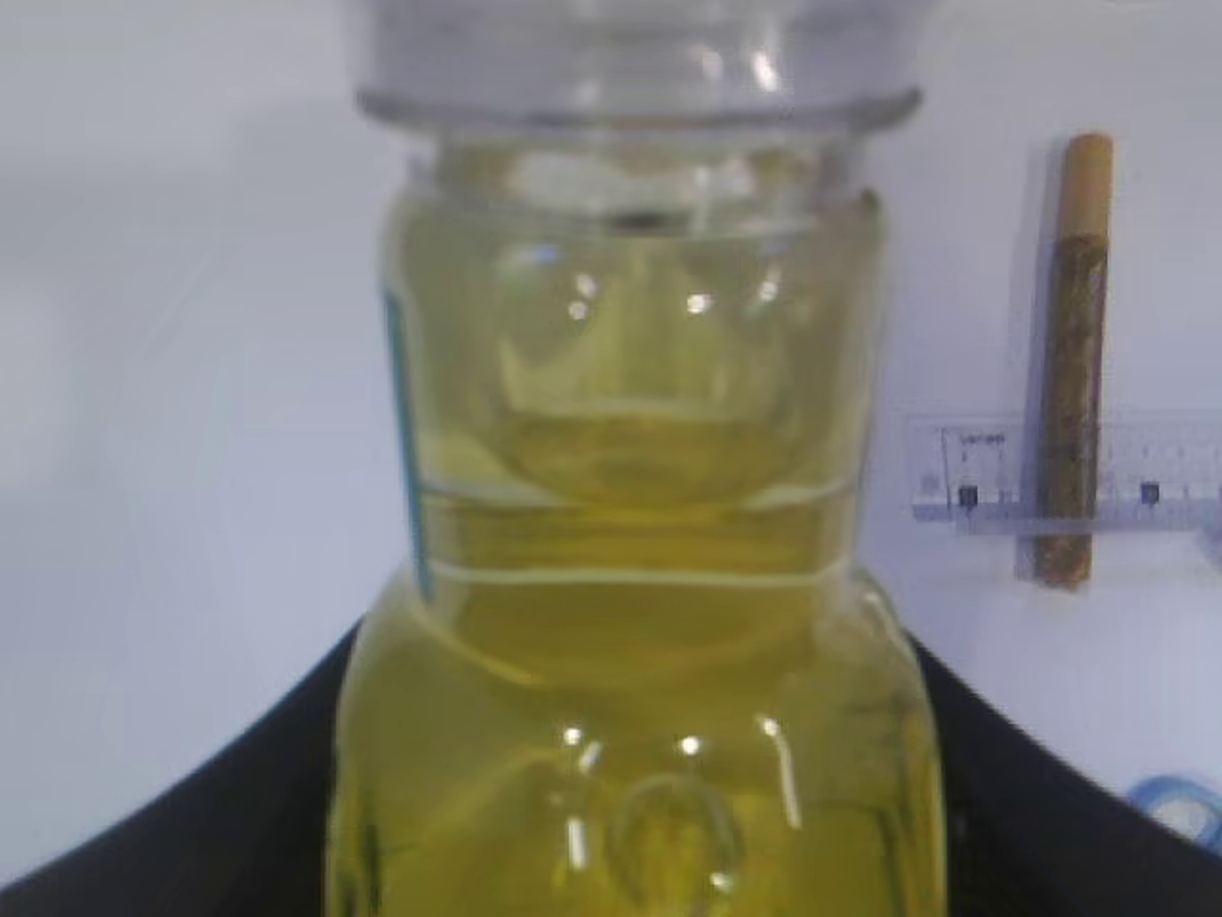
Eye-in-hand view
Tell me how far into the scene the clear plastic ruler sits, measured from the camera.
266 millimetres
